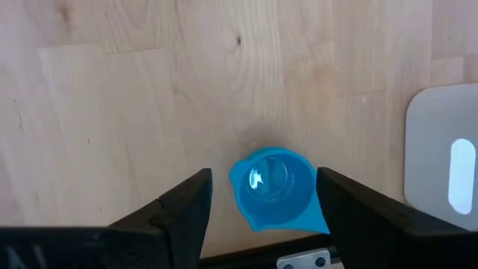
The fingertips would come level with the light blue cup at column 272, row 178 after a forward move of 9.6 centimeters.
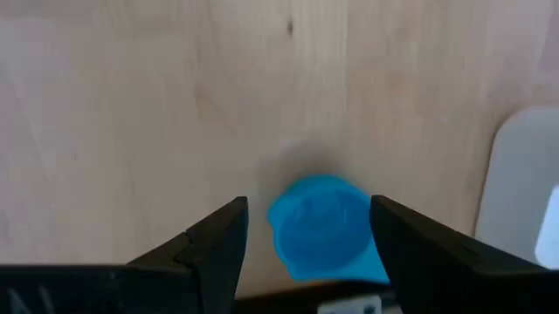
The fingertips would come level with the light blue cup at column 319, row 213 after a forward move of 7.9 centimeters.
